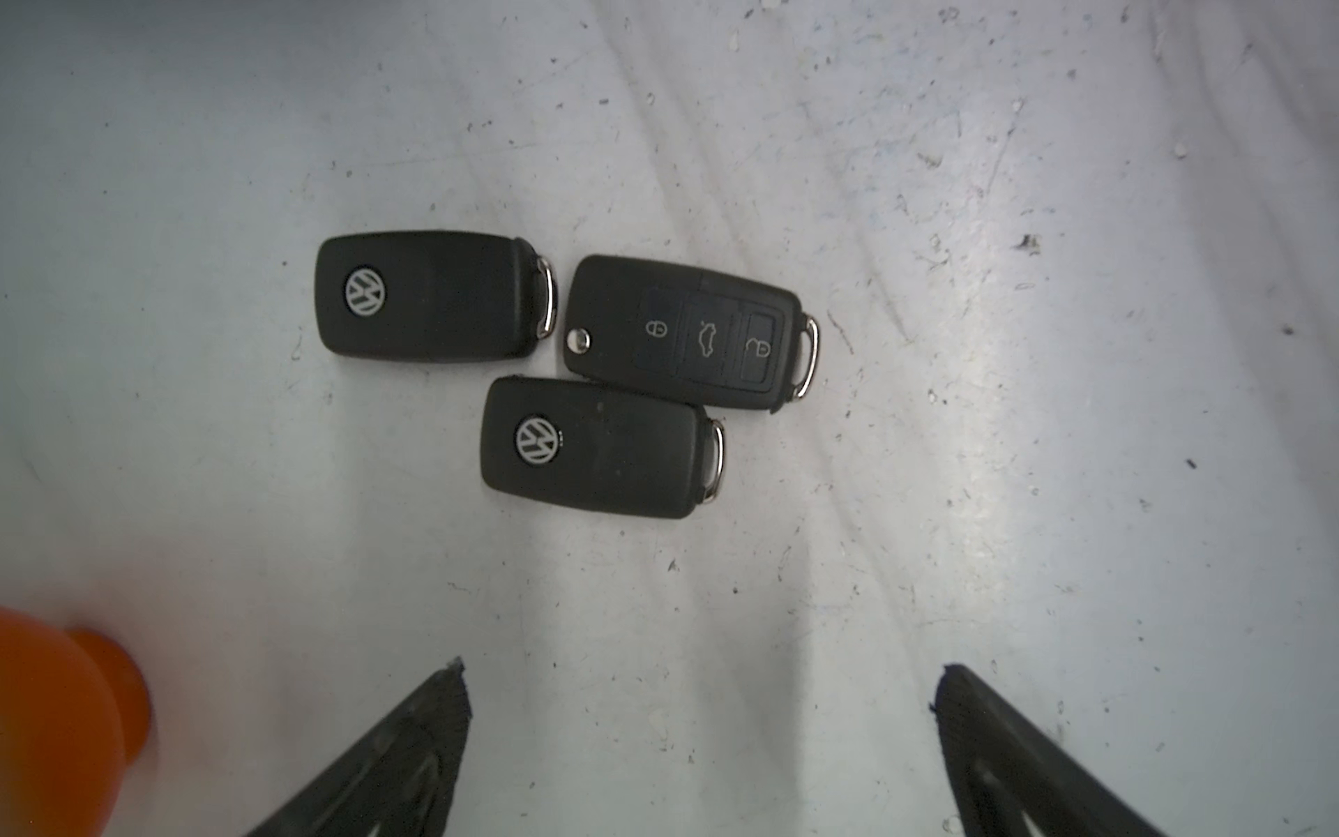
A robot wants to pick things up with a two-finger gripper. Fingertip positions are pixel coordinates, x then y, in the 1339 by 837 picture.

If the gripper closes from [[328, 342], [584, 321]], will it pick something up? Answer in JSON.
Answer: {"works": false, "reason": "blocked"}

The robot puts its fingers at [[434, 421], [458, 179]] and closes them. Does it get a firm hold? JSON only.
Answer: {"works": true}

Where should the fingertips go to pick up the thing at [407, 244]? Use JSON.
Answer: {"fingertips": [[449, 200], [453, 403]]}

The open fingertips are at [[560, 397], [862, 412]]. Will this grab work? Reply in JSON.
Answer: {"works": false, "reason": "finger_hits_object"}

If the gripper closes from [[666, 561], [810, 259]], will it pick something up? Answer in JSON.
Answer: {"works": true}

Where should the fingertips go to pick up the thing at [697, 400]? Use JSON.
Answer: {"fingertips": [[627, 543], [658, 225]]}

